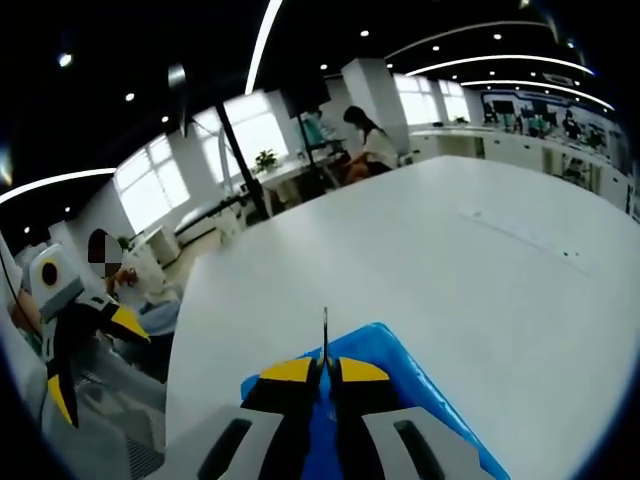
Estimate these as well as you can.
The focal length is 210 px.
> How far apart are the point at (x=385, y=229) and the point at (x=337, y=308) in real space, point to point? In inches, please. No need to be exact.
Roughly 8 in
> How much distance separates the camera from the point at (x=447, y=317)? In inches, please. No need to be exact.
Roughly 7 in
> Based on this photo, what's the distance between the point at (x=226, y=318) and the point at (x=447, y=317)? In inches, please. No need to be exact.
Roughly 12 in
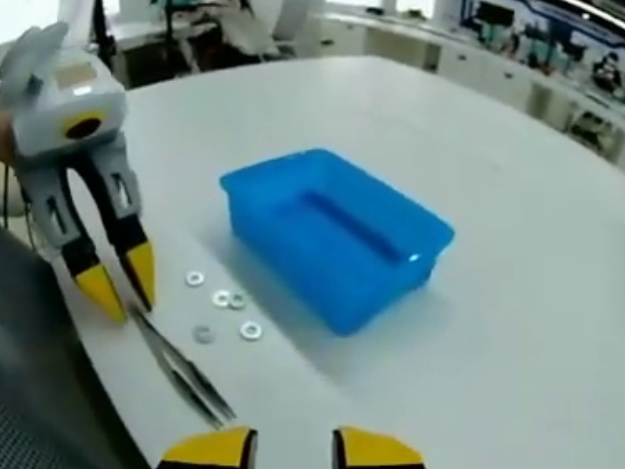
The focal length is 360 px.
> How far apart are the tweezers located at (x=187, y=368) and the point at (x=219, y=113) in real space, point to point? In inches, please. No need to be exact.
Roughly 18 in
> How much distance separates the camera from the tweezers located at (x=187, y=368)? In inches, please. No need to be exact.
Roughly 8 in
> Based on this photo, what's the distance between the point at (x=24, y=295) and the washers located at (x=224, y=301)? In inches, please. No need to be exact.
Roughly 7 in
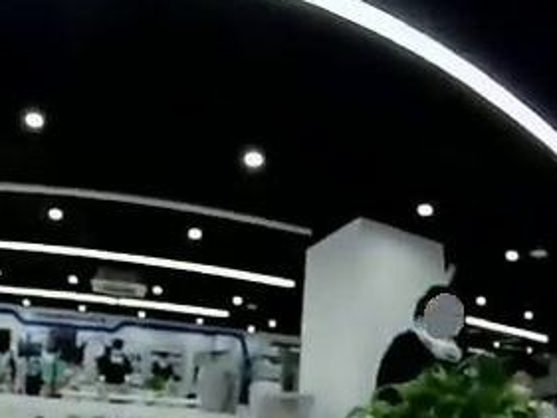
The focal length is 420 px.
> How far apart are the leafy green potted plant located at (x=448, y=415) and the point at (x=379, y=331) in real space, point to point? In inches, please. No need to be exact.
Roughly 108 in
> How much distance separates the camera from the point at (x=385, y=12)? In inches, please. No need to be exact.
Roughly 68 in
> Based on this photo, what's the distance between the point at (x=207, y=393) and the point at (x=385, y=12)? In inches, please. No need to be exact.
Roughly 120 in
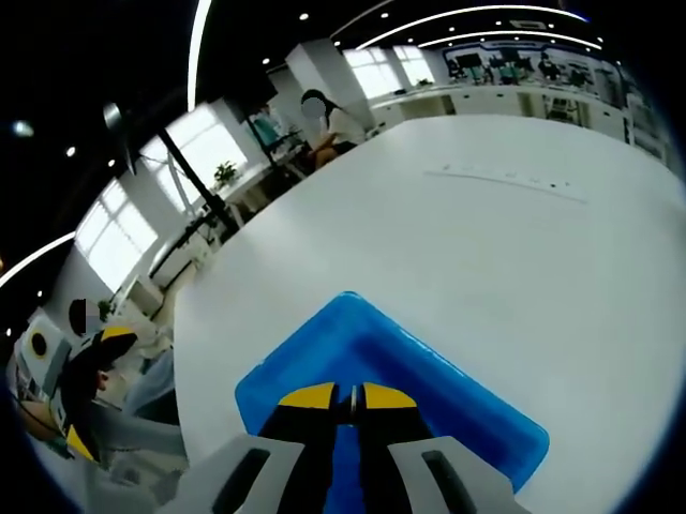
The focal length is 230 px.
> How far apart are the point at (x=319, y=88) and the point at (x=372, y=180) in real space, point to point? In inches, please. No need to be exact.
Roughly 147 in
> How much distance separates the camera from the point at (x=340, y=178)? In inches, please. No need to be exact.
Roughly 21 in
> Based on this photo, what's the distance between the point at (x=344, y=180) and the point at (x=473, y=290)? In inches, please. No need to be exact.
Roughly 17 in
